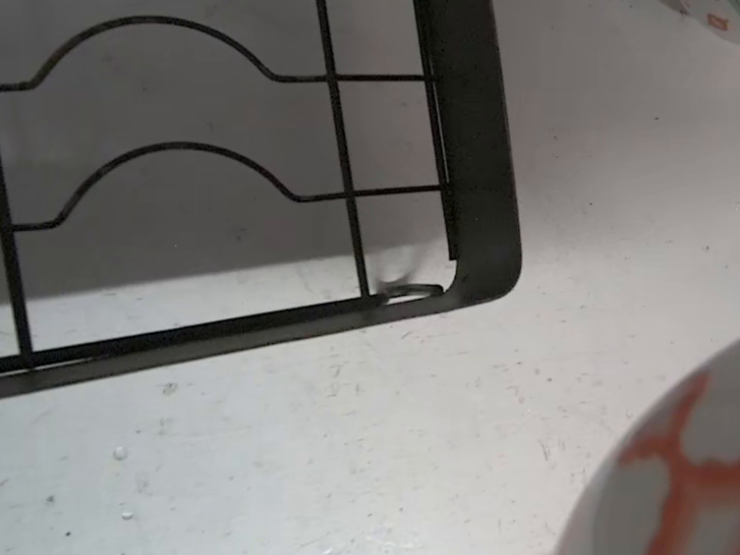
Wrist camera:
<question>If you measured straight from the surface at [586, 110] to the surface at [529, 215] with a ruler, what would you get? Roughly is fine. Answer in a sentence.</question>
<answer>The actual distance between the surface at [586, 110] and the surface at [529, 215] is close to 2 in.</answer>
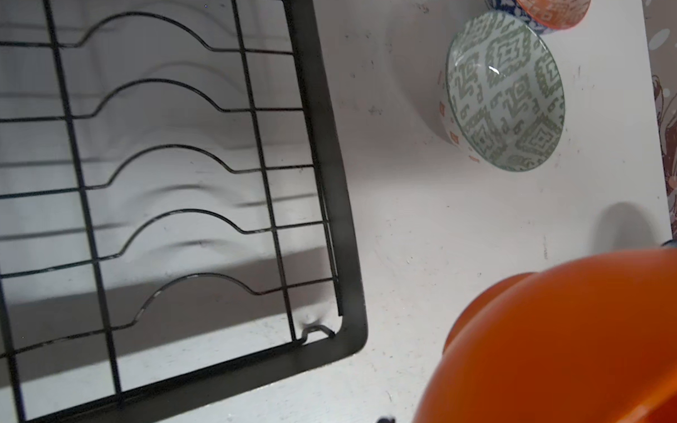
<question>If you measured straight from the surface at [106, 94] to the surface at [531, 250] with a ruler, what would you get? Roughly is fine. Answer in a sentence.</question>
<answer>The actual distance between the surface at [106, 94] and the surface at [531, 250] is close to 13 in.</answer>
